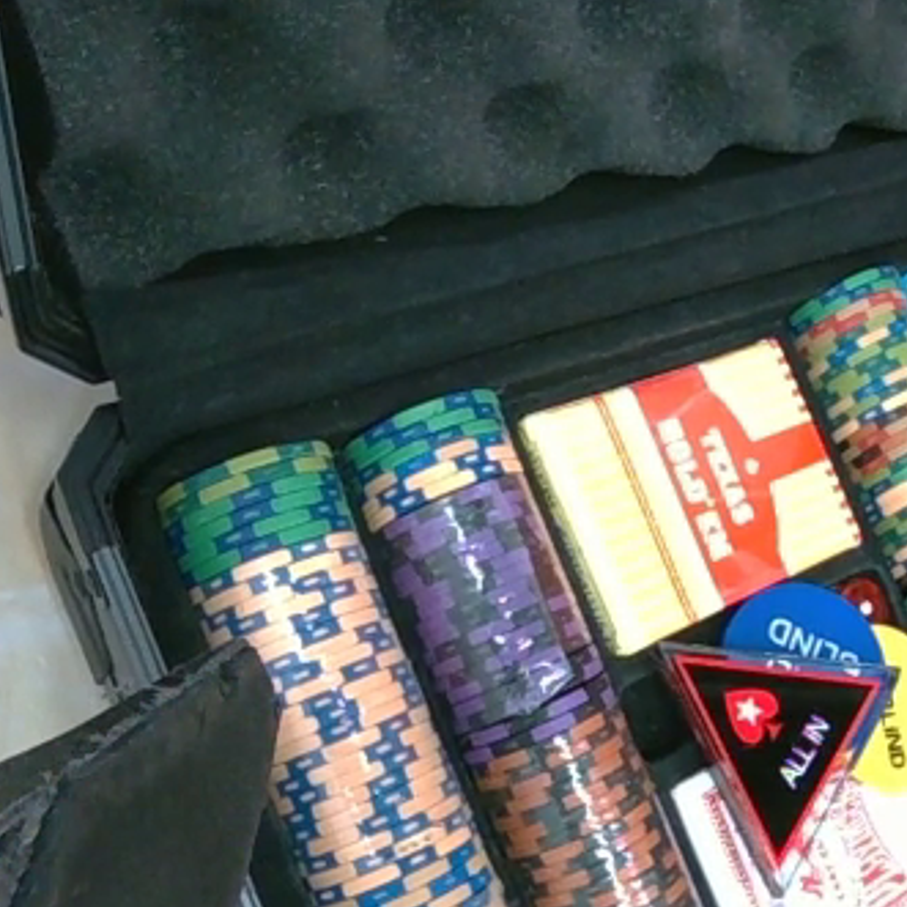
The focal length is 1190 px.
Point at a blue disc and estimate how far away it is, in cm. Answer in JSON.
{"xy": [801, 620], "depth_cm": 32.5}
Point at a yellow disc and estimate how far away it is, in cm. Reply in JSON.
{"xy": [905, 749], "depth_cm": 33.3}
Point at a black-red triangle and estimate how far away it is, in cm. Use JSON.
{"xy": [785, 743], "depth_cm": 30.5}
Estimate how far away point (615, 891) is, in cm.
26.2
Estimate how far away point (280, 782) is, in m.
0.240
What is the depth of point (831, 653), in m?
0.324
